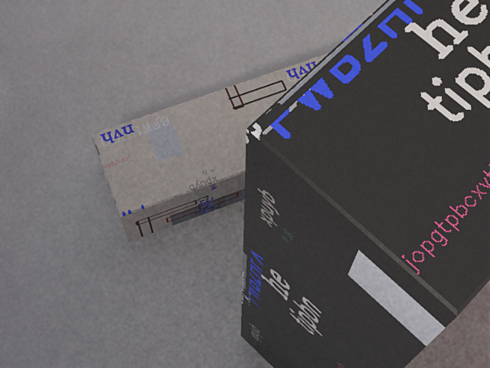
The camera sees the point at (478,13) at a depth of 0.211 meters.
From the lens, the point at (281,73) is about 0.425 meters away.
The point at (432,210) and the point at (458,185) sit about 0.009 meters from each other.
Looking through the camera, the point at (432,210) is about 0.191 meters away.
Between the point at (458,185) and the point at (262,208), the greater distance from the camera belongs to the point at (262,208).
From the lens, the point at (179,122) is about 0.414 meters away.
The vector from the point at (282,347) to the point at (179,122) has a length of 0.125 meters.
